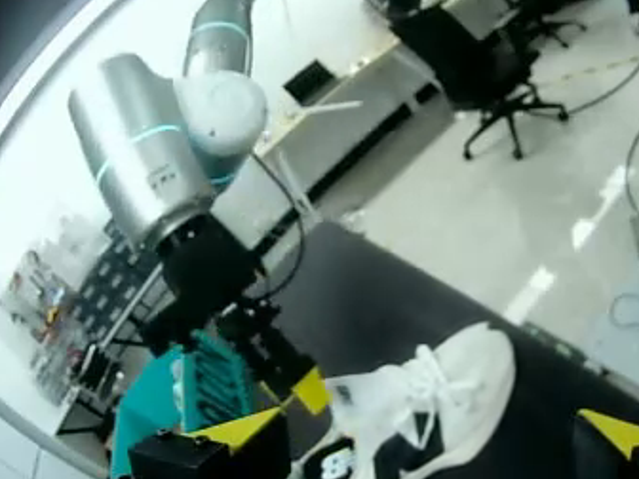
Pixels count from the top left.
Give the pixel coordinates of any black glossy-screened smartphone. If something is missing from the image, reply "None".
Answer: None
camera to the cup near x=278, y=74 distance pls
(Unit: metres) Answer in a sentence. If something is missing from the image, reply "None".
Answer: None
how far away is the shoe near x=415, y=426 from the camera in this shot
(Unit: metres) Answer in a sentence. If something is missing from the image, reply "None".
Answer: The shoe near x=415, y=426 appears at a camera distance of 0.35 m.
